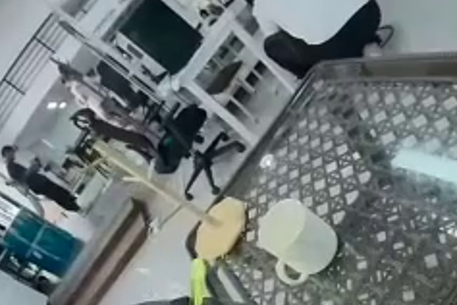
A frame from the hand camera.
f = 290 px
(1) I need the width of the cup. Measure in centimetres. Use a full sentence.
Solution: The breadth of the cup is about 11.0 centimeters.
